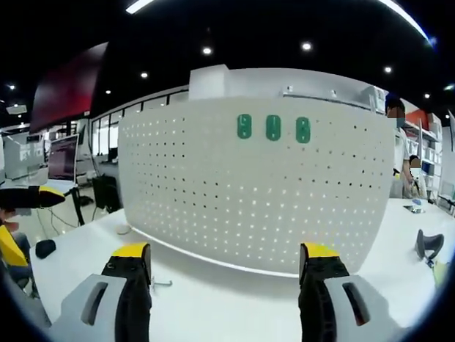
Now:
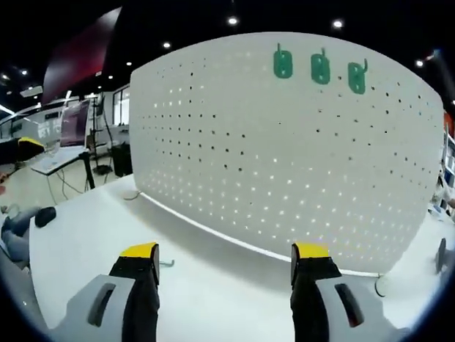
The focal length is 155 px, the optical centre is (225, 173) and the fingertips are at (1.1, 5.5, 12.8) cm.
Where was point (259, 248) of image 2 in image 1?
[237, 265]
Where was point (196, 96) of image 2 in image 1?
[178, 150]
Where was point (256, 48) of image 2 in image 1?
[223, 112]
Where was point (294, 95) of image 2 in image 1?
[253, 151]
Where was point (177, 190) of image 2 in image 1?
[166, 225]
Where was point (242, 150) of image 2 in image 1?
[216, 194]
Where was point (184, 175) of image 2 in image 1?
[171, 212]
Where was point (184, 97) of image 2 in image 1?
[168, 150]
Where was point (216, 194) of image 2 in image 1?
[199, 227]
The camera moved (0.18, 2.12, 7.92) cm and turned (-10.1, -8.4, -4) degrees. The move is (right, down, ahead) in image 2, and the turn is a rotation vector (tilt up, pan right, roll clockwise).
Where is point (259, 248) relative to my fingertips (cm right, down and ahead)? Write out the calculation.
Match in image 1: (237, 265)
Lens distortion: too large to triangulate
Estimated depth ≈ 26.3 cm
Right of the camera ≈ 6.5 cm
Down from the camera ≈ 14.0 cm
From the fingertips = (right, down, depth) - fingertips = (6.5, 14.0, 26.3) - (1.1, 5.5, 12.8) = (5.4, 8.5, 13.5) cm
Would closing now pinch that exact spot? no
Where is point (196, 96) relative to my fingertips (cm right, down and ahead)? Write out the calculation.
Match in image 1: (178, 150)
Lens distortion: too large to triangulate
Estimated depth ≈ 23.5 cm
Right of the camera ≈ -4.8 cm
Down from the camera ≈ -13.0 cm
From the fingertips = (right, down, depth) - fingertips = (-4.8, -13.0, 23.5) - (1.1, 5.5, 12.8) = (-5.9, -18.5, 10.7) cm
Would closing now pinch that exact spot? no
